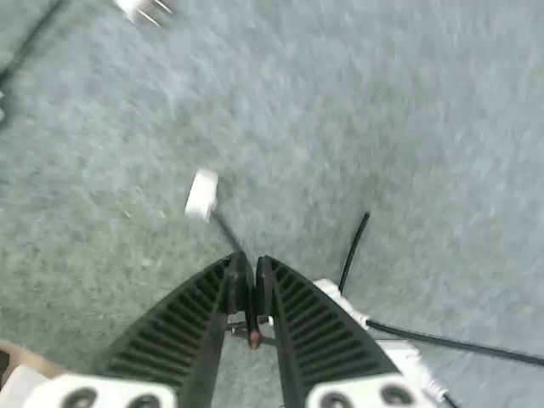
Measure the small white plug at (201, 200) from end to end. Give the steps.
Actual size: about 3.4 cm
Opposite edges: (198, 217), (209, 170)
Size in the image = sqrt((209 - 198)^2 + (217 - 170)^2) = 48 px
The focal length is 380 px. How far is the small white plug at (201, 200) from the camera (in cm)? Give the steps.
Depth = focal length * actual size / size in the image = 380 * 3.4 / 48 = 26.9 cm
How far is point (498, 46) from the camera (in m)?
0.342
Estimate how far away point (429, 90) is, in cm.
32.4
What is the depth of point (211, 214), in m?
0.277
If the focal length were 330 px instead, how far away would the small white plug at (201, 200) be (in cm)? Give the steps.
Depth = focal length * actual size / size in the image = 330 * 3.4 / 48 = 23.4 cm
